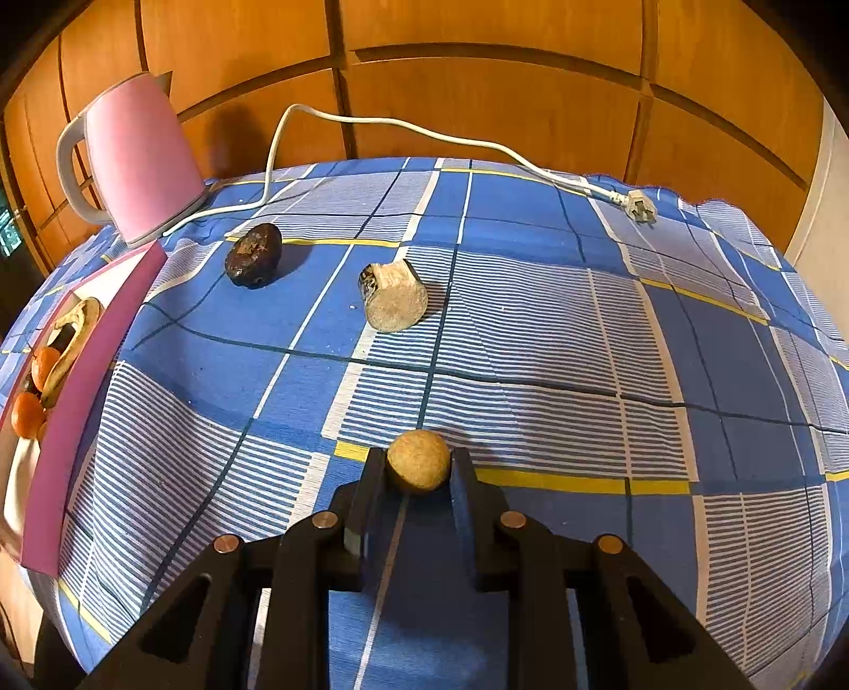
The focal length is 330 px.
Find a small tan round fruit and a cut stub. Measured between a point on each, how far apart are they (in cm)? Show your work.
Small tan round fruit: at (418, 460), depth ≈ 10.7 cm
Cut stub: at (394, 304), depth ≈ 15.6 cm
Offset across the image ≈ 6.3 cm
Depth offset = 15.6 - 10.7 = 4.9 cm
Distance = √(offset across the image² + depth offset²) = √(6.3² + 4.9²) = 8.0 cm
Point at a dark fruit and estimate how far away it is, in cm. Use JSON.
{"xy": [253, 255], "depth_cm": 18.5}
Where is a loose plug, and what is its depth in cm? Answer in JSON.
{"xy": [640, 207], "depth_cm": 24.1}
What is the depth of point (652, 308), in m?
0.17
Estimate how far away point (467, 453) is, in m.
0.11
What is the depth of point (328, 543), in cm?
7.0
